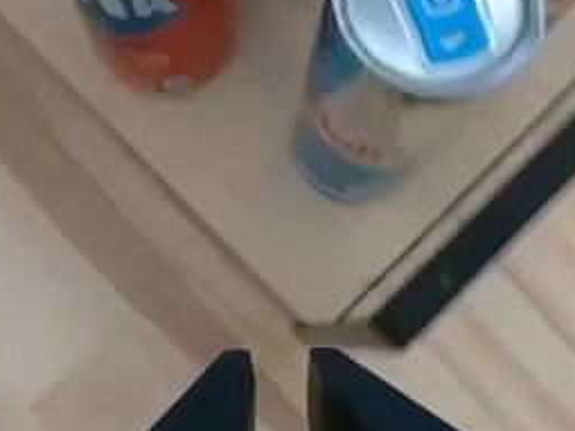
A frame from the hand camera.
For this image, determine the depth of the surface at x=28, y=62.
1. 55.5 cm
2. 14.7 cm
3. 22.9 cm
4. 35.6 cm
4
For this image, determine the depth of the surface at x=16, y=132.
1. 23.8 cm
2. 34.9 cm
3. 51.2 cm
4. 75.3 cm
2
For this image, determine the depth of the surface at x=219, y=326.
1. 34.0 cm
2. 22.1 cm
1
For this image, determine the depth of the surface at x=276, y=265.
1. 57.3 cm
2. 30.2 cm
2
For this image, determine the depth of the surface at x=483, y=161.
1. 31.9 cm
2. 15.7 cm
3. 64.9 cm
1
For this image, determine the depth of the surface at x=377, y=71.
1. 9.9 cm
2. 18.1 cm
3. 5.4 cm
2
